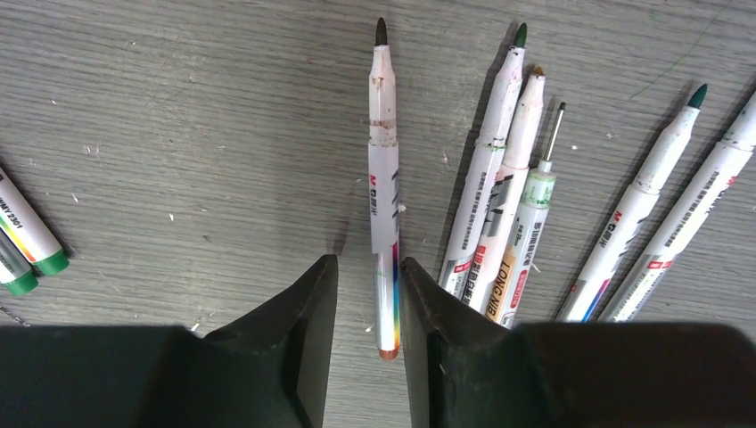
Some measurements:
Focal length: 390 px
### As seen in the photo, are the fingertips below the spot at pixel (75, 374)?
No.

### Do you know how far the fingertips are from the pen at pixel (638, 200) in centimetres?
~10.1 cm.

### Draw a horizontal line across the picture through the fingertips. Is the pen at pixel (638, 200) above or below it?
Above.

